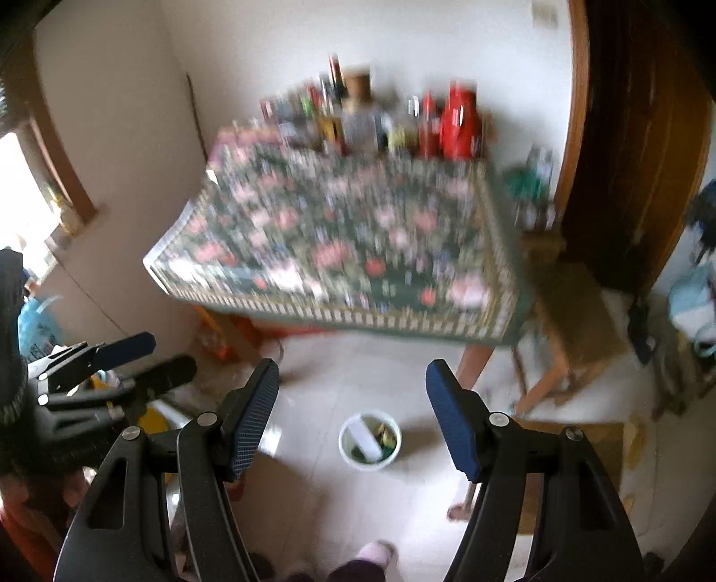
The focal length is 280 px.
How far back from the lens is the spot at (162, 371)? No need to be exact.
Maybe 0.12 m.

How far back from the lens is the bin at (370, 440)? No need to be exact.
Maybe 0.74 m.

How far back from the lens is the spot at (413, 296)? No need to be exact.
Maybe 0.34 m.

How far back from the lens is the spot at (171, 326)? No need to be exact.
Maybe 1.03 m.

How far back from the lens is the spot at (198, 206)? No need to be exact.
Maybe 0.63 m.

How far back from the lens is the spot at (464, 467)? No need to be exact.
Maybe 0.07 m.

